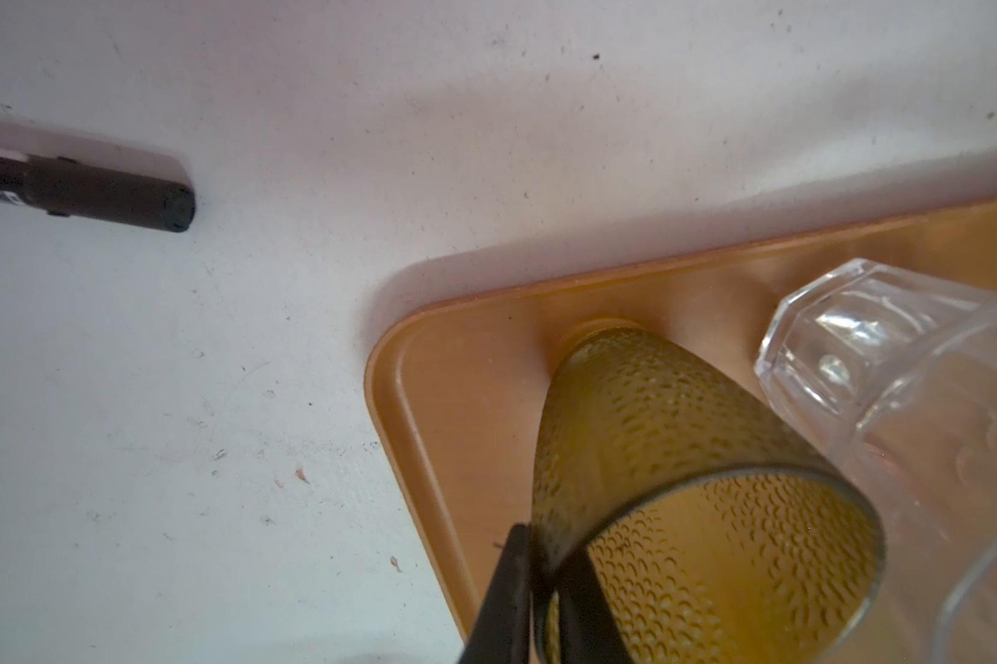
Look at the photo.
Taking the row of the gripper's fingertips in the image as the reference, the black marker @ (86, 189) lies above it.
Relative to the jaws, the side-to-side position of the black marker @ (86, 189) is 0.134 m left.
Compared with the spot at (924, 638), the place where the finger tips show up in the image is higher.
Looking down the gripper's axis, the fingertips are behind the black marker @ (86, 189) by 0.065 m.
